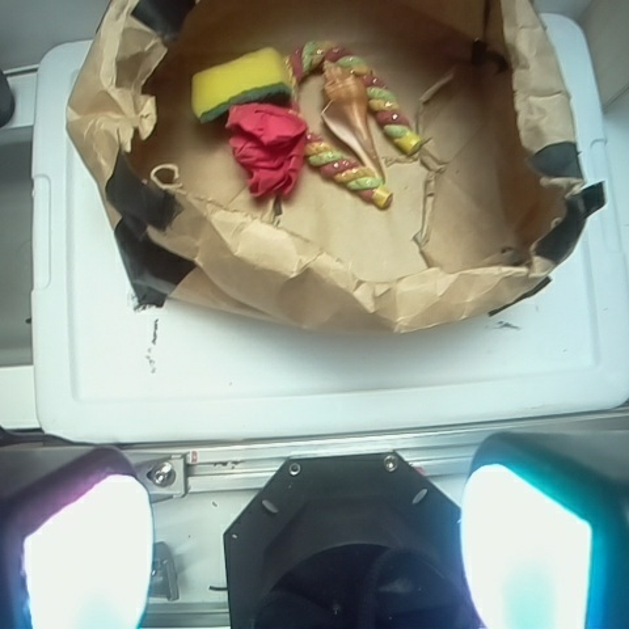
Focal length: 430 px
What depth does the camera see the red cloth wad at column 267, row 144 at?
Approximately 25.0cm.
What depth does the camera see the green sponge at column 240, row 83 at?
Approximately 26.0cm.
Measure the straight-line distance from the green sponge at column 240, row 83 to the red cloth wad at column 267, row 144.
roughly 4.7cm
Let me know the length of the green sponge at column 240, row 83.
About 6.5cm, I think.
